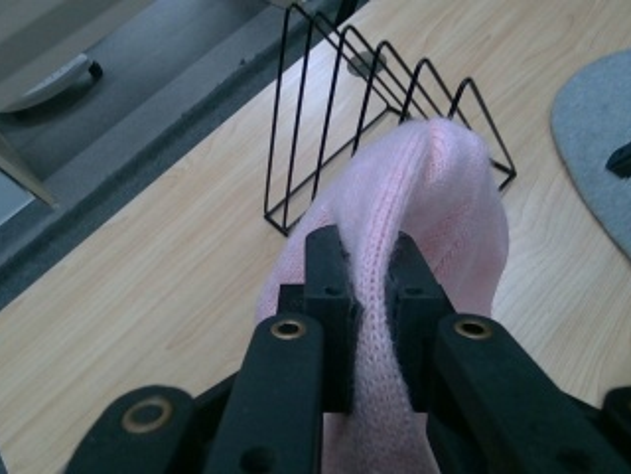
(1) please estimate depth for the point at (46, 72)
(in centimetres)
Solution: around 118 centimetres
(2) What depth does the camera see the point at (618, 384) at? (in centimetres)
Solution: around 30 centimetres
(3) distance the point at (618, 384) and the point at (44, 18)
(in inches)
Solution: around 55 inches
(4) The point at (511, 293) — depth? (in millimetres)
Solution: around 349 millimetres
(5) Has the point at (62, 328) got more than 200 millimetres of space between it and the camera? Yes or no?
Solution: yes
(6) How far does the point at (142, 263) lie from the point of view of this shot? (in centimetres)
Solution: around 44 centimetres
